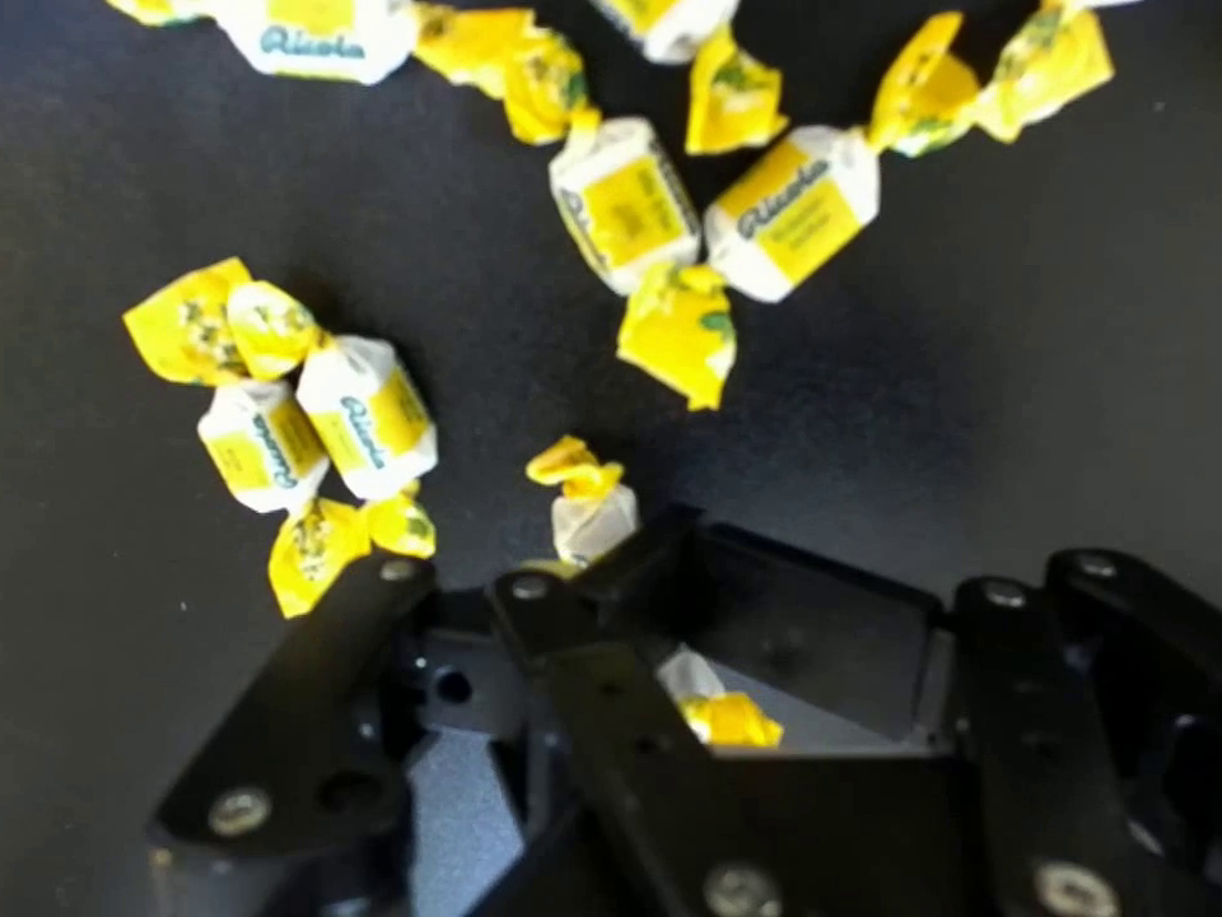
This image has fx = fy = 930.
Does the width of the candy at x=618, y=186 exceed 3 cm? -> No.
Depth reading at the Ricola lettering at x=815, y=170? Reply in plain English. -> Somewhere near 12.6 cm.
